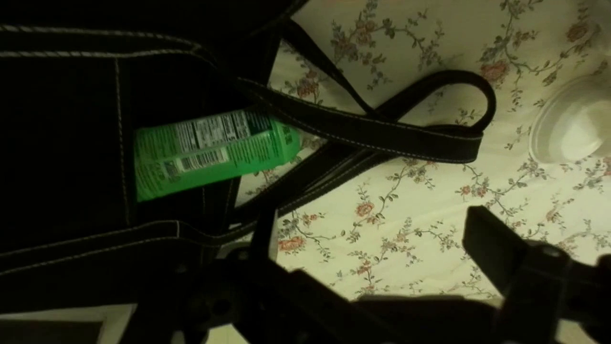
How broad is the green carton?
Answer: 60 millimeters wide.
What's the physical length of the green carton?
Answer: Around 146 millimeters long.
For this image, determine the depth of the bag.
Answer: Estimated at 278 millimeters.
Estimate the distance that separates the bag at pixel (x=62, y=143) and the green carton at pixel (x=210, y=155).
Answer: Close to 114 millimeters.
